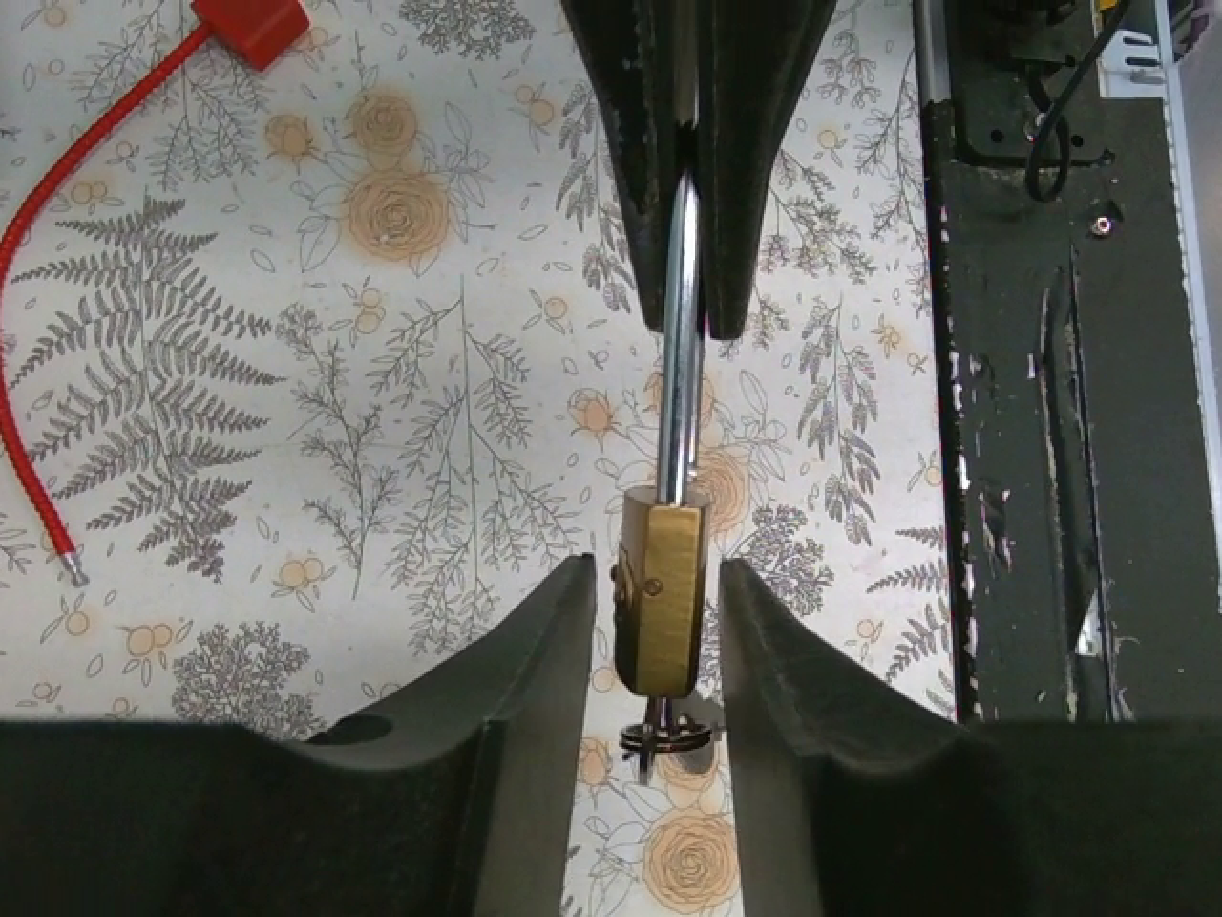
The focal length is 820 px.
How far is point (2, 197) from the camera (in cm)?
32.5
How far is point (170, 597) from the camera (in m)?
0.313
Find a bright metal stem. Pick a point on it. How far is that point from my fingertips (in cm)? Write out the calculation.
Where the fingertips would meet: at (656, 571), depth ≈ 14.9 cm
Bright metal stem: at (684, 325), depth ≈ 11.9 cm
Forward = object depth - fingertip depth = 11.9 - 14.9 = -3.0 cm
Right of the fingertips ≈ 0.4 cm
Down from the fingertips ≈ -3.9 cm
Straight-line distance = sqrt(forward^2 + right^2 + down^2) = sqrt((-3.0)^2 + 0.4^2 + (-3.9)^2) = 4.9 cm
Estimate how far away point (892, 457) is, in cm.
35.7
